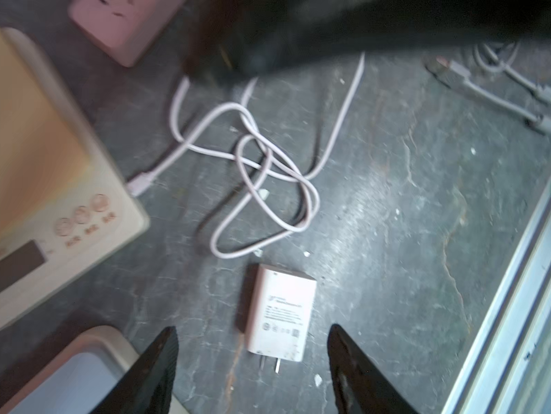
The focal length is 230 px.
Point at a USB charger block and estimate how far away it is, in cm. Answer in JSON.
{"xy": [283, 296], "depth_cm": 17.8}
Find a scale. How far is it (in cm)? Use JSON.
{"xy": [92, 219], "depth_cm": 17.1}
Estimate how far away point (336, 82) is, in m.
0.219
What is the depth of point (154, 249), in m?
0.193
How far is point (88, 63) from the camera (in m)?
0.196
